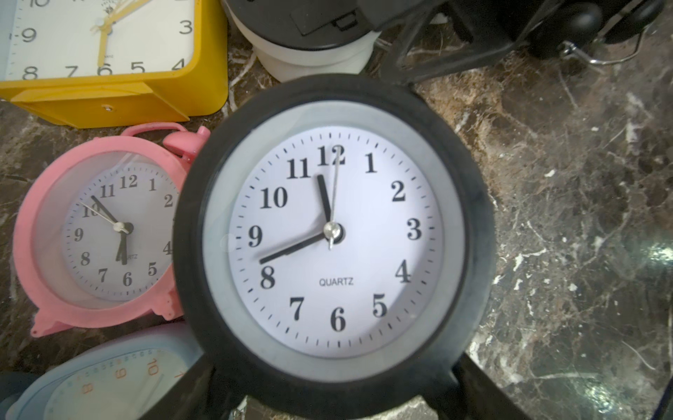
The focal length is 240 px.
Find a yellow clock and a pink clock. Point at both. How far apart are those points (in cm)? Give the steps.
Yellow clock: at (103, 63), depth ≈ 16.3 cm
Pink clock: at (96, 212), depth ≈ 14.9 cm
Offset in the image plane ≈ 9.7 cm
Depth offset = 16.3 − 14.9 = 1.4 cm
Straight-line distance = √(offset in the image plane² + depth offset²) = √(9.7² + 1.4²) = 9.8 cm
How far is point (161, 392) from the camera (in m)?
0.130
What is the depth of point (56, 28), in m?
0.167
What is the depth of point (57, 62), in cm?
16.3
